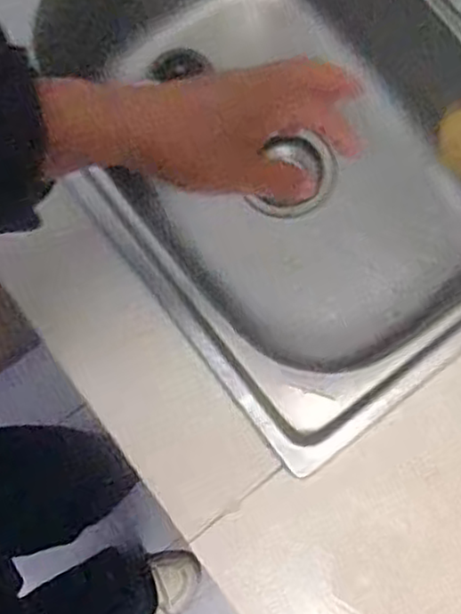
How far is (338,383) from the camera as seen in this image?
554 mm

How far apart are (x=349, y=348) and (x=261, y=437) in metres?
0.206

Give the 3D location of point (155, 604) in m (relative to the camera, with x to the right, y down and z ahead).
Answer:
(-0.127, 0.513, 1.214)

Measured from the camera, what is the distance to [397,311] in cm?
71.7

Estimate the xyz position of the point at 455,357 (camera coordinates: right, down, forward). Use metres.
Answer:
(0.180, 0.040, 0.537)

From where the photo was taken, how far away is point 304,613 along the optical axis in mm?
525

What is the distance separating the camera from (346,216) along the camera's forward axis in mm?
734

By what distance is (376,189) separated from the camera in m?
0.733

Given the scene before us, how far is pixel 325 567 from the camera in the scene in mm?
529

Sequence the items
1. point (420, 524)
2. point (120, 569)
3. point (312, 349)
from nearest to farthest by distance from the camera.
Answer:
1. point (420, 524)
2. point (312, 349)
3. point (120, 569)

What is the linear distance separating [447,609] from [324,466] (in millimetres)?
140

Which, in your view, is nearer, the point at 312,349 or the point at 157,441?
the point at 157,441

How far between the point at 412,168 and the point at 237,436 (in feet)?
1.204

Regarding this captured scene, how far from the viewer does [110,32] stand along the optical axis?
0.742 meters

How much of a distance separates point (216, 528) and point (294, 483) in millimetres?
68

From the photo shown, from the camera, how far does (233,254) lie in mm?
723

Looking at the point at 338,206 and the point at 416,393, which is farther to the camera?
the point at 338,206

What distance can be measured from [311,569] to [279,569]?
0.025 metres

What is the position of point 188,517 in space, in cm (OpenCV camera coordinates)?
(-3.1, 16.0, 53.4)

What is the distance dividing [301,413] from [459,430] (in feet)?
0.415

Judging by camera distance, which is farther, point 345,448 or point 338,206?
point 338,206

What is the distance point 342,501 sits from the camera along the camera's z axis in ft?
1.740

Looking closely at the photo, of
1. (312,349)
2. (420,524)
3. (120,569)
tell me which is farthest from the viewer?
(120,569)
